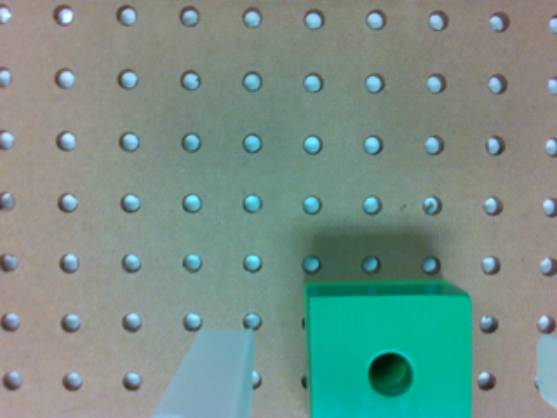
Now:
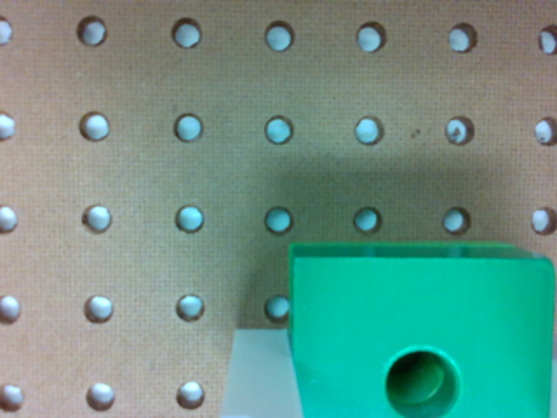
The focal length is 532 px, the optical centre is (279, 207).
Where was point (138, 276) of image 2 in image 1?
[218, 300]
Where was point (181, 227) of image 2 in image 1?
[247, 268]
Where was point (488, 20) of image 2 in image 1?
[451, 133]
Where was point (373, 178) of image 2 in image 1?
[374, 237]
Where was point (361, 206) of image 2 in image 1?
[366, 255]
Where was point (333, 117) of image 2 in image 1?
[348, 197]
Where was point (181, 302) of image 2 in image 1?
[246, 317]
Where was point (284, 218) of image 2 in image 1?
[315, 262]
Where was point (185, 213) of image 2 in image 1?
[249, 259]
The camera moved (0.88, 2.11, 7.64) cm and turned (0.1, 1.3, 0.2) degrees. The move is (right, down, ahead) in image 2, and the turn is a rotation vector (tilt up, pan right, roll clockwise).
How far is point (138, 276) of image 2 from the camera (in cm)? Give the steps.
Match in image 1: (218, 300)
Lens distortion: small
Corrected for the turn = (218, 300) rotated by (-0.1, -1.3, -0.2) degrees = (206, 301)
Parallax in x = 206 - 138 = 68 px
Pixels from centre = 206 - 279 = -73 px
Depth = (focal length × move right - pixels from centre × move ahead) / parallax = (532 × 0.88 - (-73) × 7.64) / 68 = (468.16 - (-557.72)) / 68 = 1025.88 / 68 = 15.1 cm
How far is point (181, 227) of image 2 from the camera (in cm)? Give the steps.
Match in image 1: (247, 268)
Lens distortion: small
Corrected for the turn = (247, 268) rotated by (-0.1, -1.3, -0.2) degrees = (235, 269)
Parallax in x = 235 - 181 = 54 px
Pixels from centre = 235 - 279 = -44 px
Depth = (focal length × move right - pixels from centre × move ahead) / parallax = (532 × 0.88 - (-44) × 7.64) / 54 = (468.16 - (-336.16)) / 54 = 804.32 / 54 = 14.9 cm
